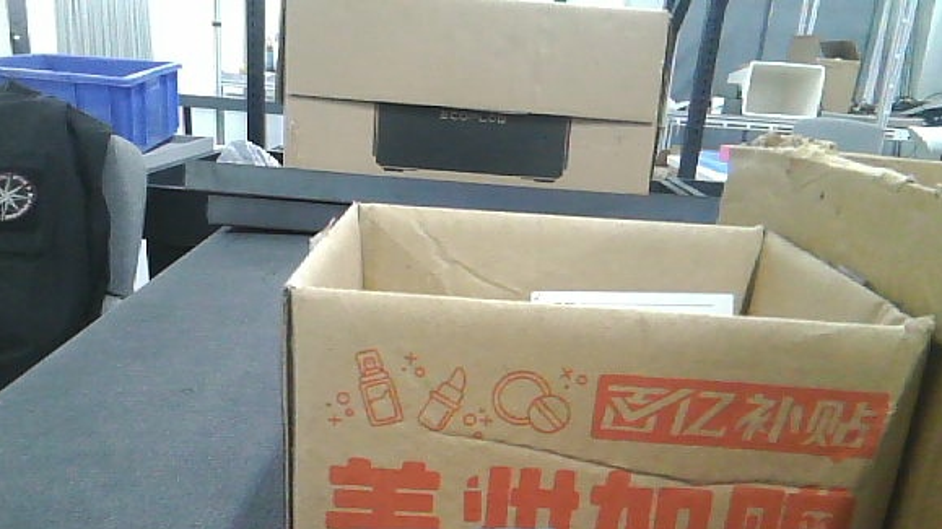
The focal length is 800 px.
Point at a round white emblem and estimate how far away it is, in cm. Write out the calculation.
Location: (7, 212)
Endpoints: (8, 173), (8, 220)
Apparent span = 220 - 173 = 47 px
Physical span ≈ 6.2 cm
Distance = focal length * physical span / apparent span = 800 * 6.2 / 47 = 105.5 cm
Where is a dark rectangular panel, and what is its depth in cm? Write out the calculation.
Location: (472, 144)
Endpoints: (374, 135), (566, 148)
Apparent span = sqrt((566 - 374)^2 + (148 - 135)^2) = 192 px
Physical span ≈ 23.0 cm
Distance = focal length * physical span / apparent span = 800 * 23.0 / 192 = 95.8 cm
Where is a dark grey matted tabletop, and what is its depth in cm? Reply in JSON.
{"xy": [130, 487], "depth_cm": 43.0}
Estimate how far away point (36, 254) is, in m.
1.052
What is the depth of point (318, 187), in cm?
96.1
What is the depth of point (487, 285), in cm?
40.1
